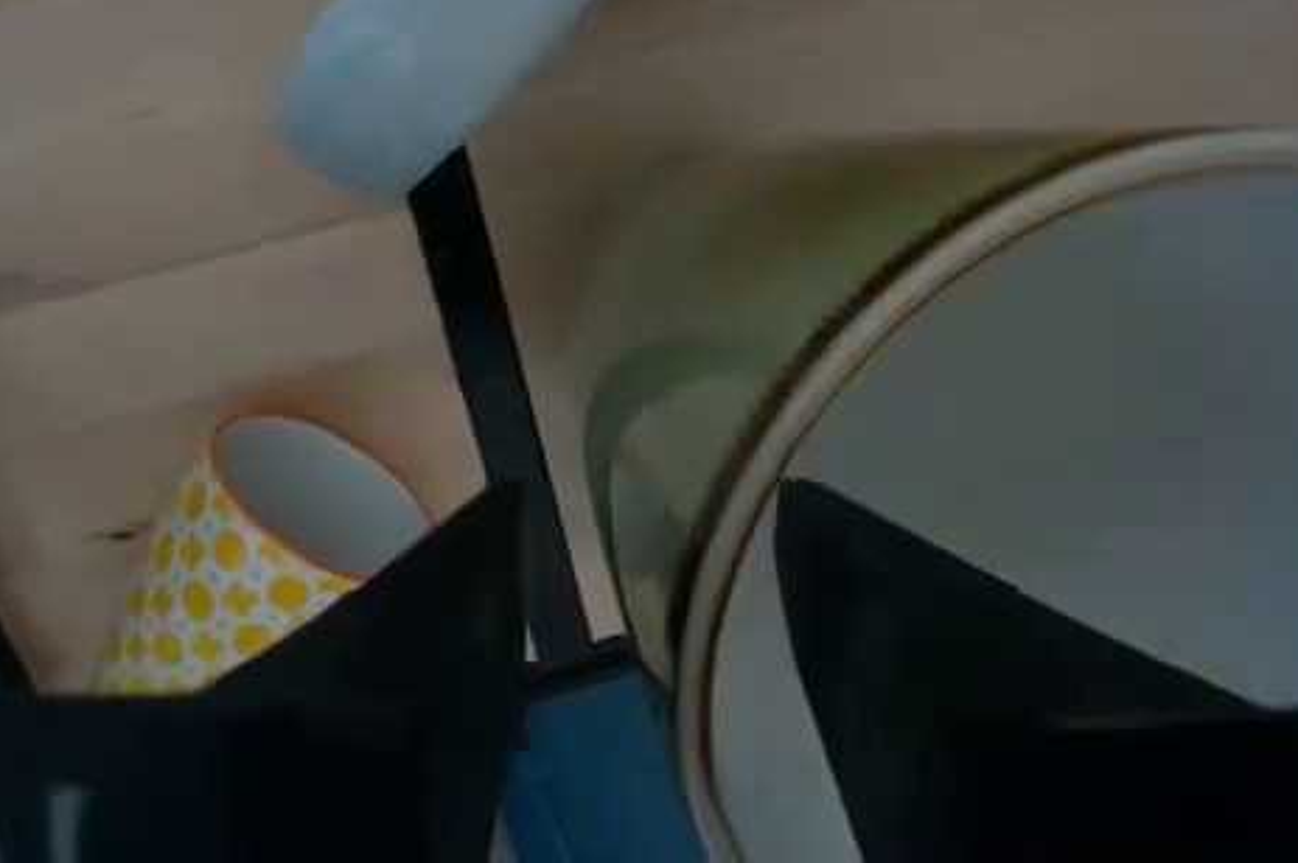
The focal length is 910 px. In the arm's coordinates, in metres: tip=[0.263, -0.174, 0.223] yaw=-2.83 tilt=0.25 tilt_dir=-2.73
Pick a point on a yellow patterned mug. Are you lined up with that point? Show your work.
Yellow patterned mug: pixel (315, 488)
Spot straight below the gripper: (448, 218)
Error right in the image ≈ -0.056 m
Error up in the image ≈ -0.103 m
Image right, in the arm's axes = (cos(yaw), sin(yaw)) = (cos(-2.83), sin(-2.83)) = (-0.952, -0.307)
Image up, in the arm's axes = (-sin(yaw), cos(yaw)) = (0.307, -0.952)
Move = error right × image right + error up × image up = -0.056 × (-0.952, -0.307) + (-0.103) × (0.307, -0.952) = (0.022, 0.115) m
Goal = tip + move = (0.263, -0.174) + (0.022, 0.115) = (0.285, -0.059) m
Distance to move = √(0.022² + 0.115²) = 0.117 m
Lined up (within 0.02 m)? 0.117 ≥ 0.02, so no
